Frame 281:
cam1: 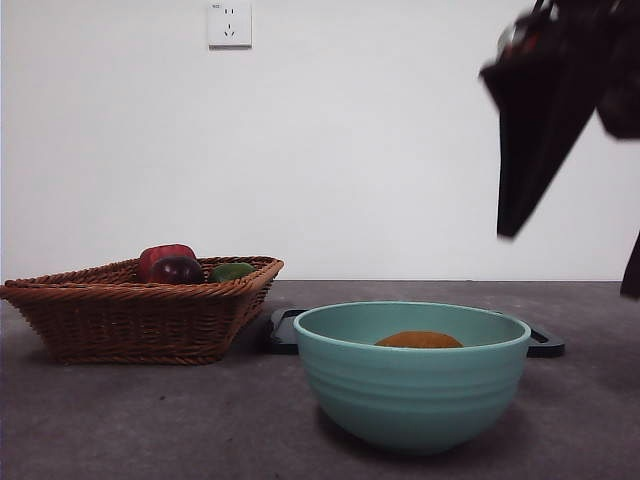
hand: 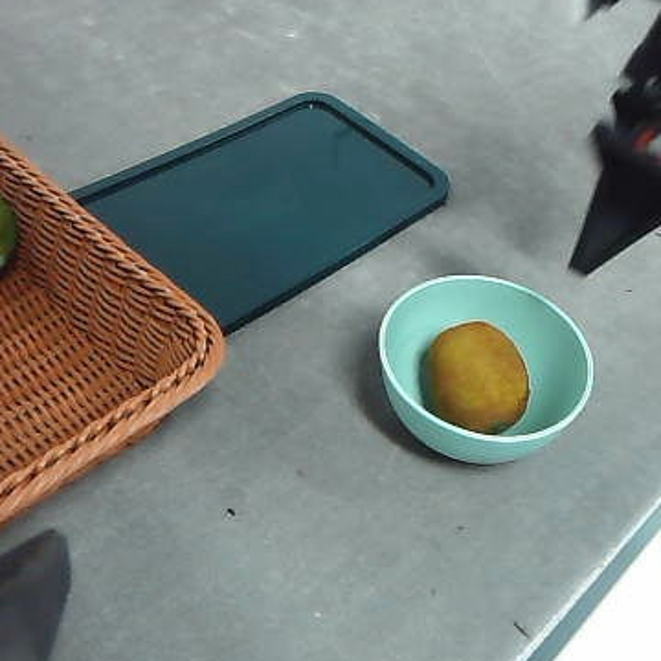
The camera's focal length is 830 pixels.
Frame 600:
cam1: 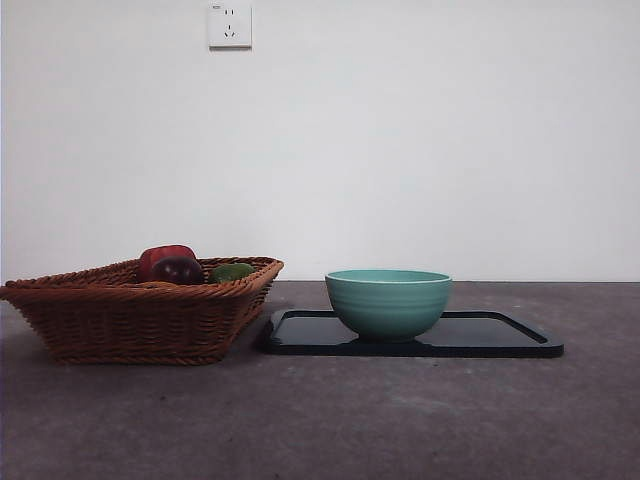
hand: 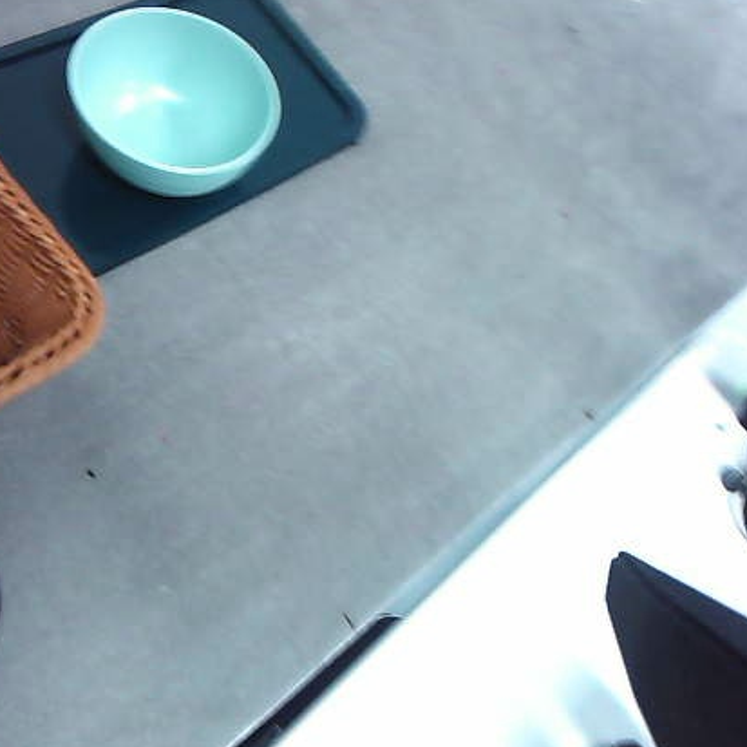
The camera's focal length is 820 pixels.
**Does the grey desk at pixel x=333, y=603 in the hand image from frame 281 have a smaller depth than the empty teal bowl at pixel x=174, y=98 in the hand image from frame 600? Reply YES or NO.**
YES

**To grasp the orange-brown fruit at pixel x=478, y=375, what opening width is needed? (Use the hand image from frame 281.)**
5.6 cm

